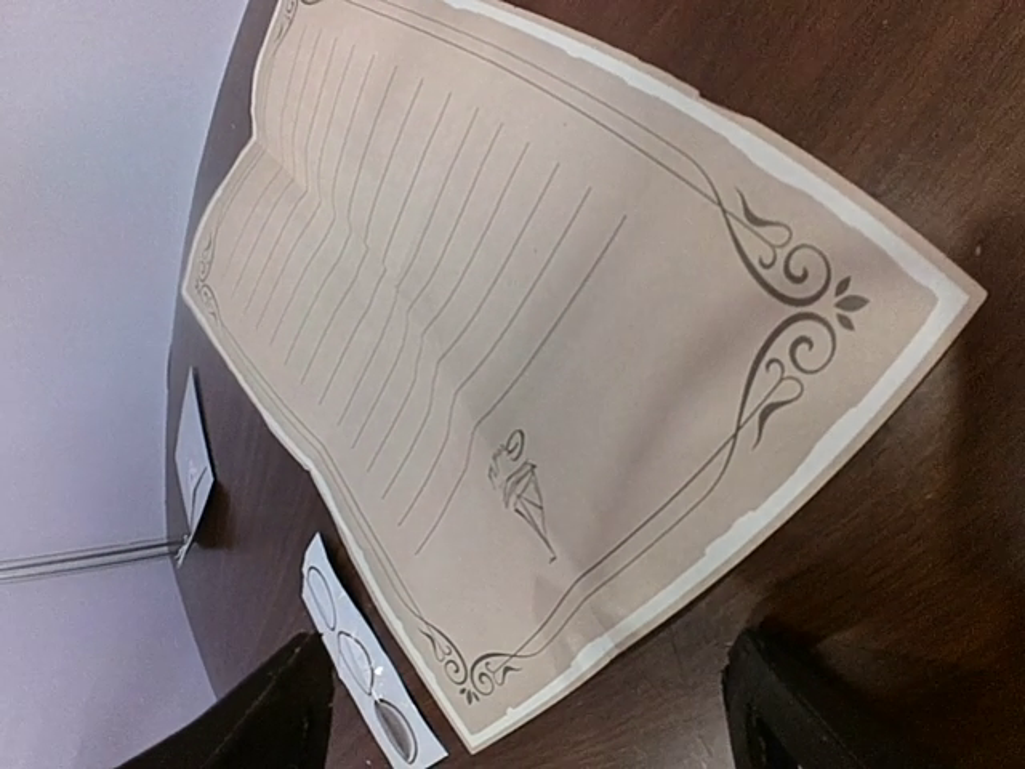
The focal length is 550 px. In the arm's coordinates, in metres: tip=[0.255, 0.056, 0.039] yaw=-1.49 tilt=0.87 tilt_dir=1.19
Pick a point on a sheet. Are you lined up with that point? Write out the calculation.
Sheet: at (564, 327)
Where the gripper would land if it went straight down: (625, 618)
Gap right in the picture ≈ -0.020 m
Gap up in the picture ≈ 0.064 m
Picture right, in the arm's axes = (cos(yaw), sin(yaw)) = (cos(-1.49), sin(-1.49)) = (0.081, -0.997)
Picture up, in the arm's axes = (-sin(yaw), cos(yaw)) = (0.997, 0.081)
Move = gap right · picture right + gap up · picture up = -0.020 · (0.081, -0.997) + 0.064 · (0.997, 0.081) = (0.062, 0.025) m
Goal = tip + move = (0.255, 0.056) + (0.062, 0.025) = (0.317, 0.081) m
Distance to move = √(0.062² + 0.025²) = 0.067 m
Lined up (within 0.02 m)? 0.067 ≥ 0.02, so no
